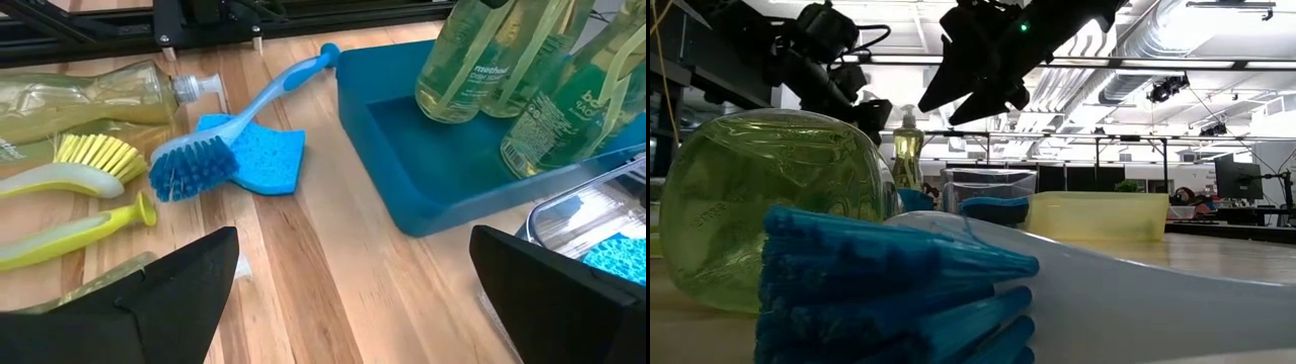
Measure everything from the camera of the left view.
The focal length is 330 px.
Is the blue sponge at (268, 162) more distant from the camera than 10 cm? Yes.
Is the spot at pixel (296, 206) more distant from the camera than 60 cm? No.
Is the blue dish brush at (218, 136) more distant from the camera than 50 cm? No.
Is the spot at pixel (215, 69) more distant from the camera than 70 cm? No.
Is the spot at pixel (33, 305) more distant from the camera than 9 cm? Yes.
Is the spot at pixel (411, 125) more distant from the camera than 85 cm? No.
